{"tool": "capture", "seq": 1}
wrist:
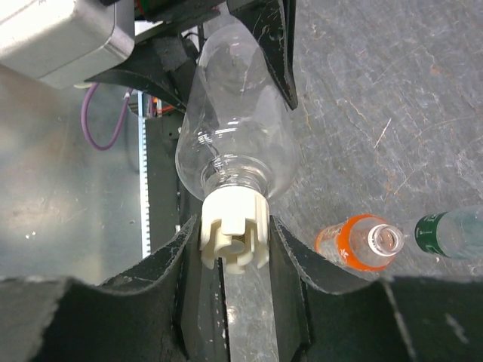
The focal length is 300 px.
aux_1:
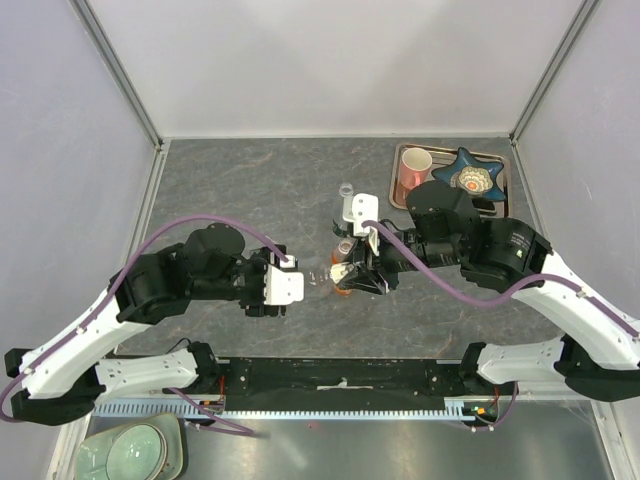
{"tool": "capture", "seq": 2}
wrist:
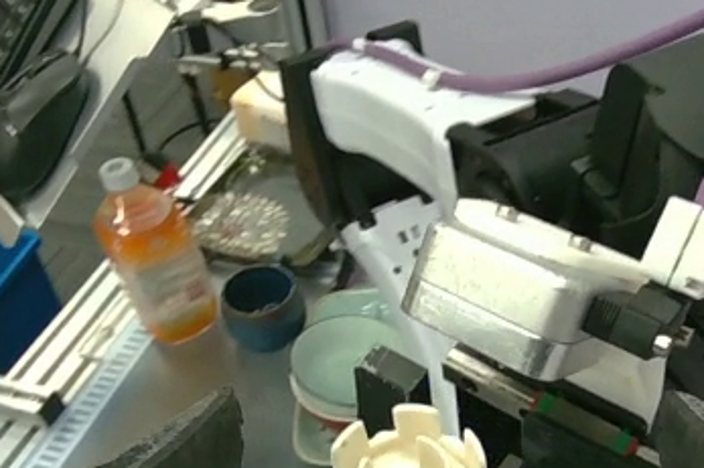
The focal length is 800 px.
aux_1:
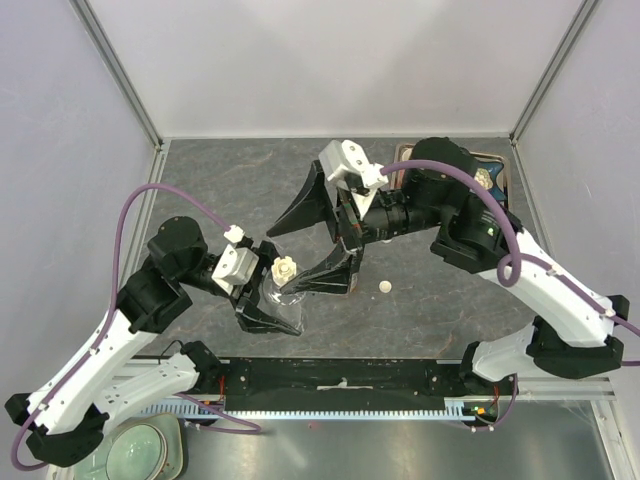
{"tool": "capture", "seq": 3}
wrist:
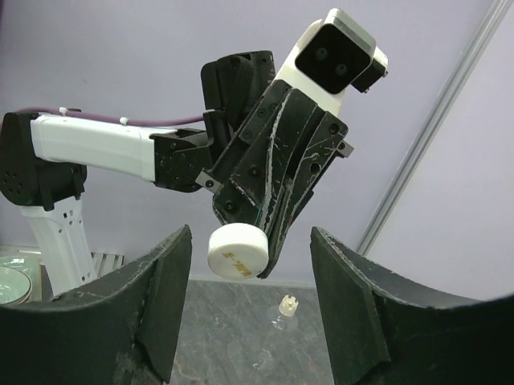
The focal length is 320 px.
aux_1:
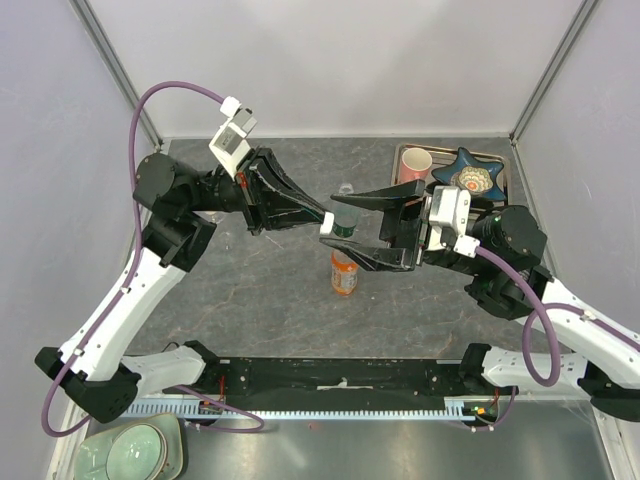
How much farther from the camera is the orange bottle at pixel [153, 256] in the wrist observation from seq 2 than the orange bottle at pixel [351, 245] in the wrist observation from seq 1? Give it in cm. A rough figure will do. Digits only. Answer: 43
